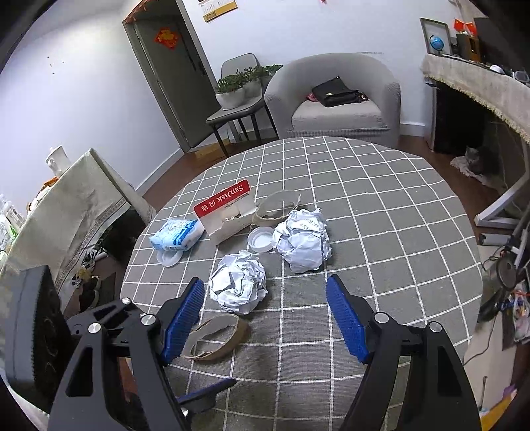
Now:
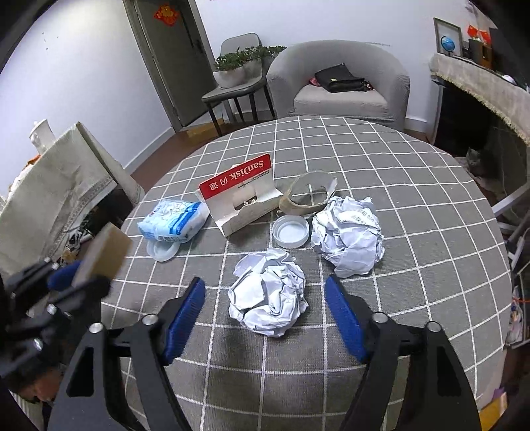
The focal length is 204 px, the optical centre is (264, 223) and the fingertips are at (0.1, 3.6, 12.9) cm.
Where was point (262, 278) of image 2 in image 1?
[229, 270]
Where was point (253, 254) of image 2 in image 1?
[229, 256]
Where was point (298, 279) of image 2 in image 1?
[258, 272]
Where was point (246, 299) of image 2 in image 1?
[219, 284]
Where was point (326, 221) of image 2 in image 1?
[281, 229]
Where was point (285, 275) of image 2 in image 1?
[245, 268]
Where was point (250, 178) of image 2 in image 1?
[233, 199]
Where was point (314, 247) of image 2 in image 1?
[274, 250]
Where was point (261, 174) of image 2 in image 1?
[242, 196]
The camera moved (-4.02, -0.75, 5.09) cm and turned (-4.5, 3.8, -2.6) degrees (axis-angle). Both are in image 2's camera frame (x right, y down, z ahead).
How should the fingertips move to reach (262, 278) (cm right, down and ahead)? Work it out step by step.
In image 1: (229, 270)
Lens distortion: small
Corrected for the turn = (229, 270) rotated by (4.5, -3.8, 2.6) degrees = (214, 252)
Disparity in x = 214 - 262 = -48 px
Pixels from centre = 214 - 264 = -50 px
Depth = (focal length * move right - pixels from centre * move ahead) / disparity = (204 * (-4.02) - (-50) * 5.09) / (-48) = (-820.08 - (-254.5)) / (-48) = -565.58 / (-48) = 11.8 cm
Right of the camera = (x - centre x) * depth / focal length = (262 - 264) * 11.8 / 204 = -0.1 cm
Down from the camera = (y - centre y) * depth / focal length = (278 - 223) * 11.8 / 204 = 3.2 cm
Offset = (right, down, depth) - fingertips = (-0.1, 3.2, 11.8) - (0.1, 3.6, 12.9) = (-0.2, -0.4, -1.1) cm
Would the fingertips close on that exact spot? yes
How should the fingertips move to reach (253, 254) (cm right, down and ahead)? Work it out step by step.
In image 1: (229, 256)
Lens distortion: small
Corrected for the turn = (229, 256) rotated by (4.5, -3.8, 2.6) degrees = (214, 238)
Disparity in x = 214 - 253 = -39 px
Pixels from centre = 214 - 264 = -50 px
Depth = (focal length * move right - pixels from centre * move ahead) / disparity = (204 * (-4.02) - (-50) * 5.09) / (-39) = (-820.08 - (-254.5)) / (-39) = -565.58 / (-39) = 14.5 cm
Right of the camera = (x - centre x) * depth / focal length = (253 - 264) * 14.5 / 204 = -0.8 cm
Down from the camera = (y - centre y) * depth / focal length = (254 - 223) * 14.5 / 204 = 2.2 cm
Offset = (right, down, depth) - fingertips = (-0.8, 2.2, 14.5) - (0.1, 3.6, 12.9) = (-0.9, -1.4, 1.6) cm
Would the fingertips close on that exact spot? no
